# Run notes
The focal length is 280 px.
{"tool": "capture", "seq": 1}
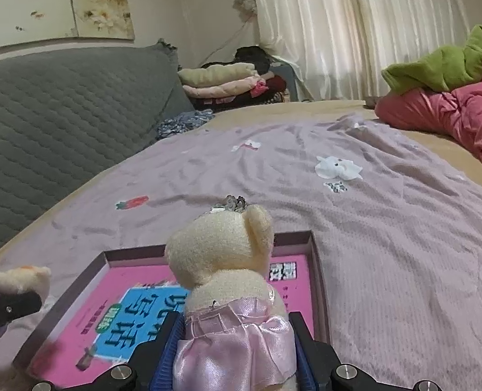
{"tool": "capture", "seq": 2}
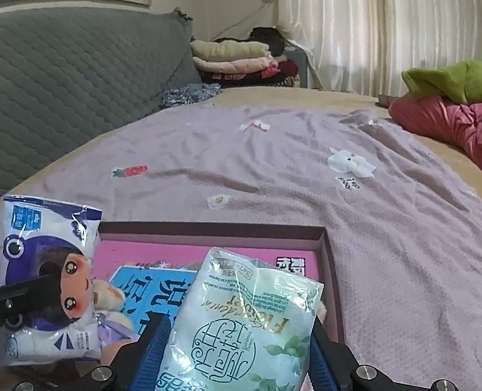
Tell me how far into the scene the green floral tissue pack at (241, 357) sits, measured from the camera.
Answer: Around 8.6 centimeters
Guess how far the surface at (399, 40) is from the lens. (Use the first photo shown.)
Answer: Around 206.9 centimeters
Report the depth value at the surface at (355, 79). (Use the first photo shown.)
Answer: Around 238.3 centimeters
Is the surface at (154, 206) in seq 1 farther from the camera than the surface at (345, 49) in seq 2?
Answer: No
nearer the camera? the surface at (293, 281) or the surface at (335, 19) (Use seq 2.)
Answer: The surface at (293, 281)
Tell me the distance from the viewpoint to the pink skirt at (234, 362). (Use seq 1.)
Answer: Around 7.9 centimeters
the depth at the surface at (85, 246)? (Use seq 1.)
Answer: Around 44.5 centimeters
